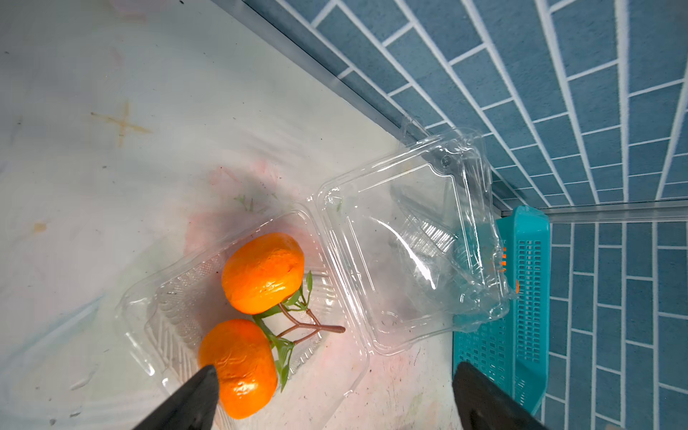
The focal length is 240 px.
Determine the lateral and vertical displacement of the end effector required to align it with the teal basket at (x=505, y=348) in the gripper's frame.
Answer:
right: 26.4 centimeters / down: 23.4 centimeters
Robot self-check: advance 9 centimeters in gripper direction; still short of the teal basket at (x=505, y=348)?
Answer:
yes
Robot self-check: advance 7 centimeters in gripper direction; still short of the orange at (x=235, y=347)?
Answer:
no
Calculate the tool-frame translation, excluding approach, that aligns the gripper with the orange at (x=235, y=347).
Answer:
left: 6.7 centimeters / down: 4.7 centimeters
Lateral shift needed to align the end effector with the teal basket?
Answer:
right: 26.4 centimeters
